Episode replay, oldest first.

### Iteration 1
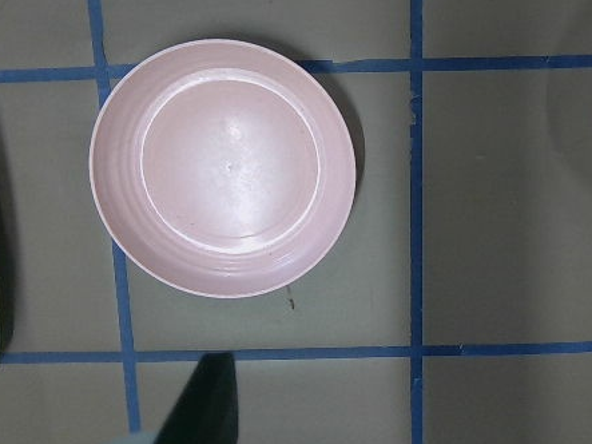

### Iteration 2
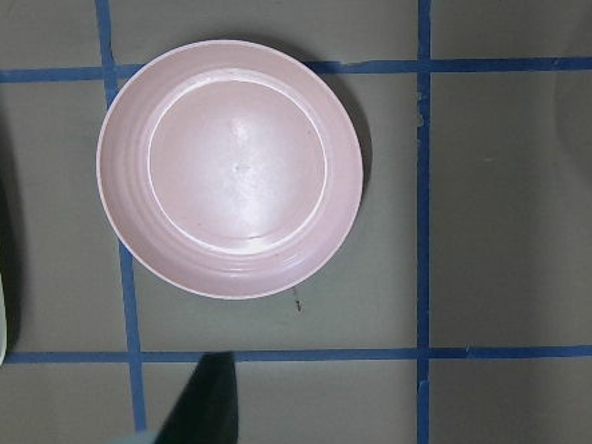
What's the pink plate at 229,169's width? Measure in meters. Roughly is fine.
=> around 0.21 m
